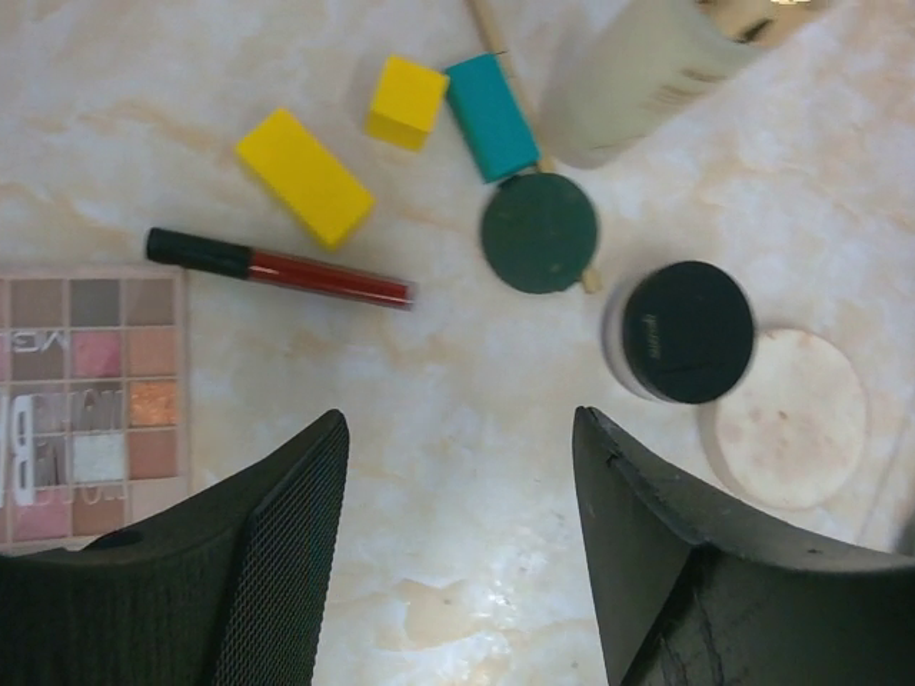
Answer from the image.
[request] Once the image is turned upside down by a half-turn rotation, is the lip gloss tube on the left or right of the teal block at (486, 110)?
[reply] Right.
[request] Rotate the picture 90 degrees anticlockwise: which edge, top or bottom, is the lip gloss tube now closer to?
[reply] Bottom.
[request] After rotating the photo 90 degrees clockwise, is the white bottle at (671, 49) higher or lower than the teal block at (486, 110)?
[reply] Lower.
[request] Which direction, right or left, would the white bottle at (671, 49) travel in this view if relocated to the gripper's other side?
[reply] Left.
